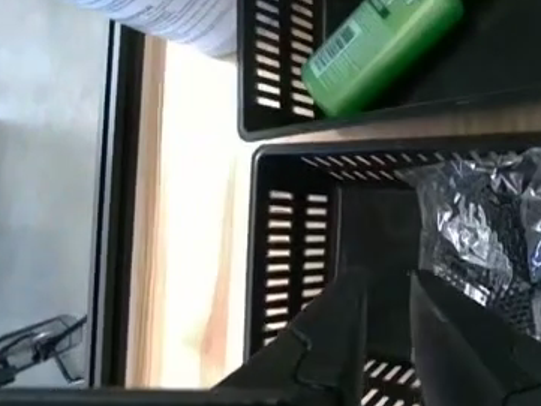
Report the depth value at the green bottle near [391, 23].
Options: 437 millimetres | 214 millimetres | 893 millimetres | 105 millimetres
214 millimetres
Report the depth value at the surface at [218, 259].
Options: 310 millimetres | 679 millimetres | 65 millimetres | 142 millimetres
310 millimetres
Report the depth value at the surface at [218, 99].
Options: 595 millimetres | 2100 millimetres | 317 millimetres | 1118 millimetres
317 millimetres
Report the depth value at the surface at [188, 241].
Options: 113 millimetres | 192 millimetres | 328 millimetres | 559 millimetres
328 millimetres
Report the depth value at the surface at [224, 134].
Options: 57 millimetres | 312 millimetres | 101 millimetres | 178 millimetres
312 millimetres
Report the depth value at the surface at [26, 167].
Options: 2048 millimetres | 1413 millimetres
2048 millimetres
